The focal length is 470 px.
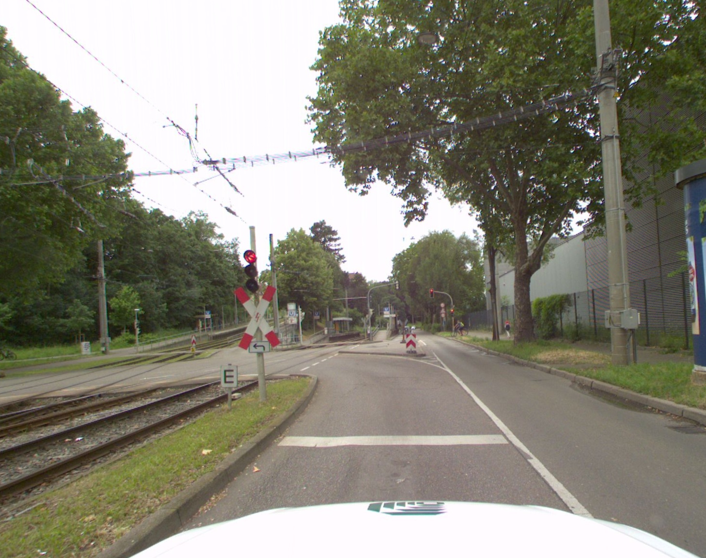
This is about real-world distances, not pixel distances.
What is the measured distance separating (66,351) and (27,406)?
39669mm

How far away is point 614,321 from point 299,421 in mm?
9030

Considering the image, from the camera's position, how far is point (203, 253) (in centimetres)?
7816

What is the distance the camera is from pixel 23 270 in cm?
3279

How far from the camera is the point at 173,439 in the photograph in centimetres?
671

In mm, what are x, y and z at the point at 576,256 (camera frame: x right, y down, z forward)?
(16264, -1589, 32657)

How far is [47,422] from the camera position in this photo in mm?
10427

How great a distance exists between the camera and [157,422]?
8.48 metres

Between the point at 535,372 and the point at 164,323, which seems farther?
the point at 164,323

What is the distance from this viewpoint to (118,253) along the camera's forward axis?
66.2m

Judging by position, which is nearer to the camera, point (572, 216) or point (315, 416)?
point (315, 416)

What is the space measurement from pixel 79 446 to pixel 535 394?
8.51m

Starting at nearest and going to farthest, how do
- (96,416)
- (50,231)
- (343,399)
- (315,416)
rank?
(315,416) → (343,399) → (96,416) → (50,231)

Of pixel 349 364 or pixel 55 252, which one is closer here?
pixel 349 364

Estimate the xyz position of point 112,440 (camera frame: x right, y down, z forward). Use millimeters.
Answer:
(-3524, 2399, 7194)

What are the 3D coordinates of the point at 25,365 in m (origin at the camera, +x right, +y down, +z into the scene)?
(-23.24, 6.27, 35.94)

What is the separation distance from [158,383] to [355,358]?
29.8 feet

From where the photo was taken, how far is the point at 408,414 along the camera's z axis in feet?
25.5

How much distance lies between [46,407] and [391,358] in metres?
13.6

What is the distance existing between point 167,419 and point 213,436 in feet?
10.2

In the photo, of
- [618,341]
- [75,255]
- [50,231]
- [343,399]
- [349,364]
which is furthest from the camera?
[75,255]

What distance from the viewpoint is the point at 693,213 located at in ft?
28.0

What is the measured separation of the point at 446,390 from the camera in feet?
34.8
